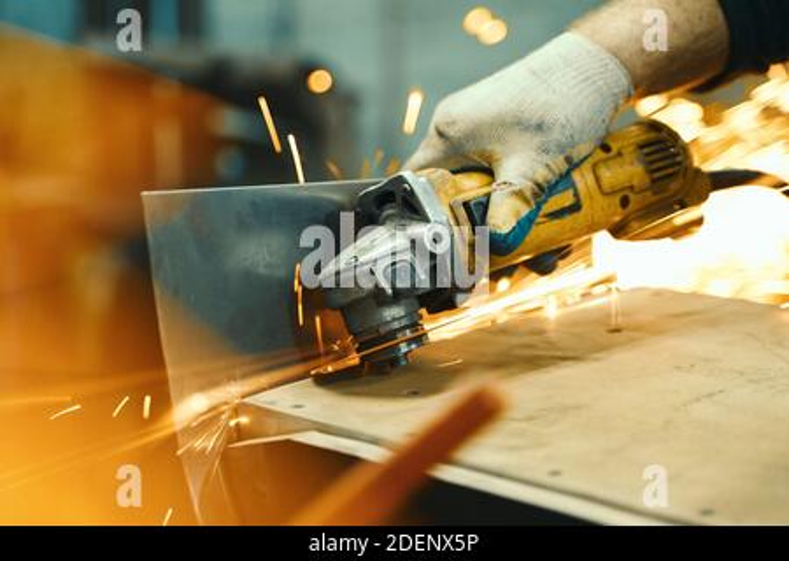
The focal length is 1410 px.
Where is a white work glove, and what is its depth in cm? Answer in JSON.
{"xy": [528, 127], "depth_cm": 102.9}
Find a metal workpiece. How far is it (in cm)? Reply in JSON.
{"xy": [237, 293], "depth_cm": 98.0}
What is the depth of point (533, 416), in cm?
88.2
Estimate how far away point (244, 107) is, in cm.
150.6
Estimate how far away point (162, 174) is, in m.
1.45
